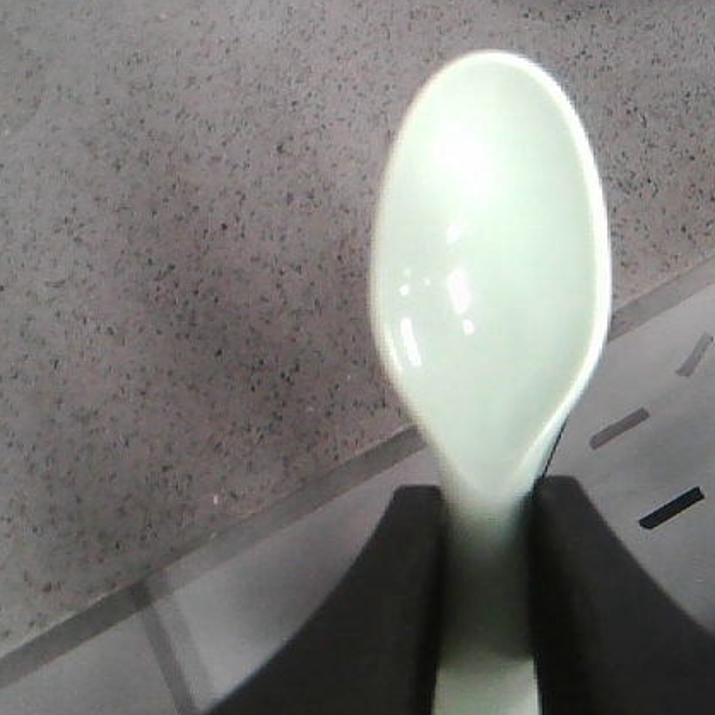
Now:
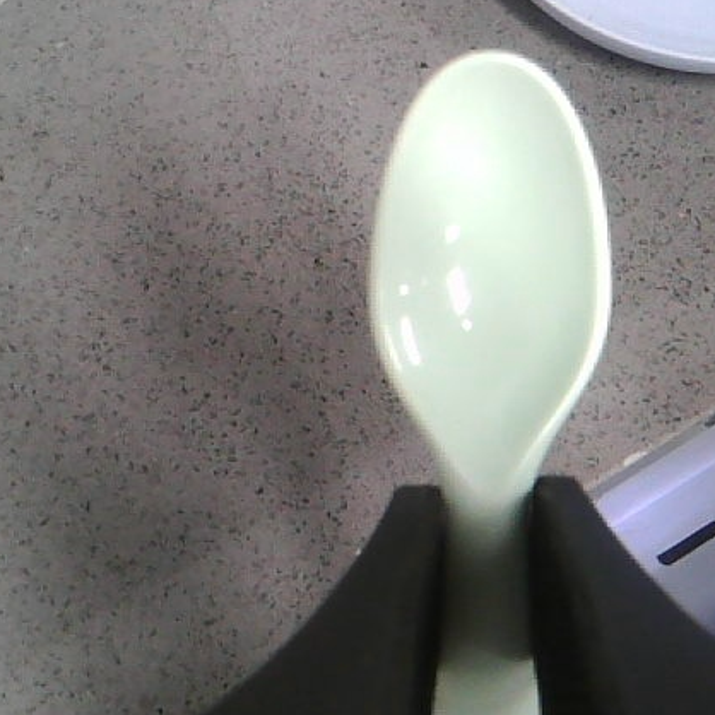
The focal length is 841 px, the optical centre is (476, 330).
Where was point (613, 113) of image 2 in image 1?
[567, 18]
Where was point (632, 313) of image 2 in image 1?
hidden
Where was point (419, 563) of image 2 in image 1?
on the gripper
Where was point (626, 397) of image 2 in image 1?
hidden
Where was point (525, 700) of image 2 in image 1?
moved
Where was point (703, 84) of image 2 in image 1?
out of view
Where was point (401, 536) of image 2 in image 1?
on the gripper
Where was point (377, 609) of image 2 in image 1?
on the gripper
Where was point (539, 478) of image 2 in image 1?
on the gripper
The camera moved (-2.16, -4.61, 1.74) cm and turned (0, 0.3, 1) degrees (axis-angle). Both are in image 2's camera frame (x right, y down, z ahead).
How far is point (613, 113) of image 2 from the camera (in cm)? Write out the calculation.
Same point in image 1: (567, 18)
Lens distortion: small
Corrected for the turn = (567, 18) rotated by (0, -0.3, -1) degrees = (557, 17)
Parallax in y = 17 − 113 = -96 px
Pixels from centre = 17 − 330 = -313 px
Depth = (focal length × move down − pixels from centre × move ahead) / parallax = (841 × (-4.61) − (-313) × 1.74) / (-96) = (-3877.01 − (-544.62)) / (-96) = -3332.39 / (-96) = 34.7 cm
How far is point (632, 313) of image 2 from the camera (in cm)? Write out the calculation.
Same point in image 1: hidden, so can't triangulate
Estimated depth ≈ 31.7 cm
